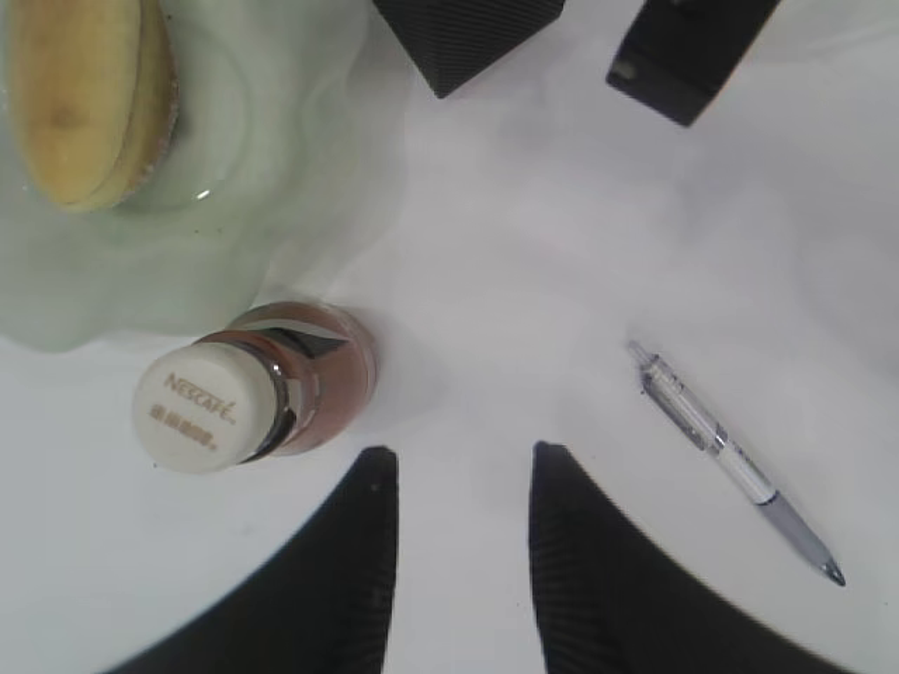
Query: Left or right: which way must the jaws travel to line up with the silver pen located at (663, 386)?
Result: right
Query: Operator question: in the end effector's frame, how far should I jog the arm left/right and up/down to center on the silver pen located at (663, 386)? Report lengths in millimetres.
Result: 97 right, 75 down
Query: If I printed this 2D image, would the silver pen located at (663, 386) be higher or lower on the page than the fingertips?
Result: higher
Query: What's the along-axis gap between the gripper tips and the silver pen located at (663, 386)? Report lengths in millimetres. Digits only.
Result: 190
